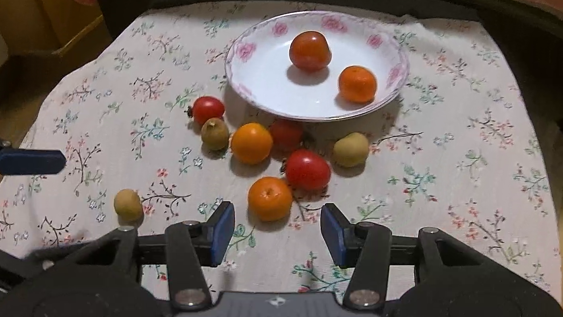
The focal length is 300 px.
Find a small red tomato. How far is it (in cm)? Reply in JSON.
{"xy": [308, 172], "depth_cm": 21.0}
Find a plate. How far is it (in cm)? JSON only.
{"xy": [262, 73], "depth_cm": 30.2}
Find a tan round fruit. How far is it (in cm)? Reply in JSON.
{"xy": [127, 202], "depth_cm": 20.5}
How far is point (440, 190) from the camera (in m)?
0.209
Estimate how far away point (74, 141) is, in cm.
27.3
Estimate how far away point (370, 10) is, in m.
0.374
